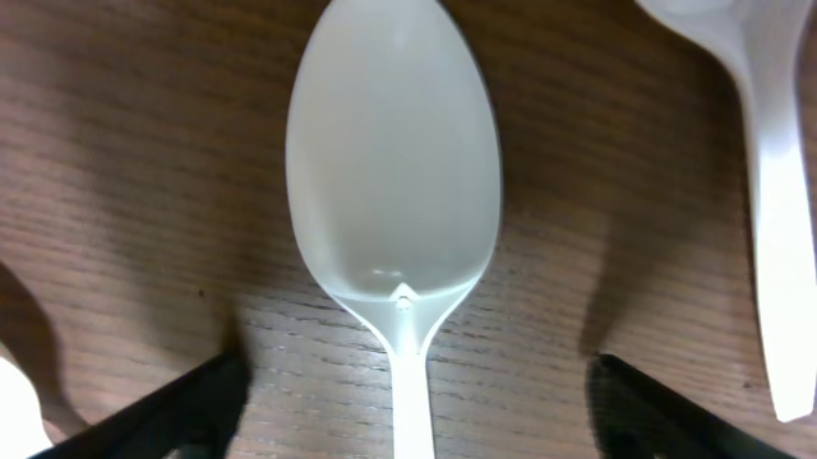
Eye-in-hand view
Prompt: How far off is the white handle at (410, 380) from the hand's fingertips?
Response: Around 0.2 in, I'd say.

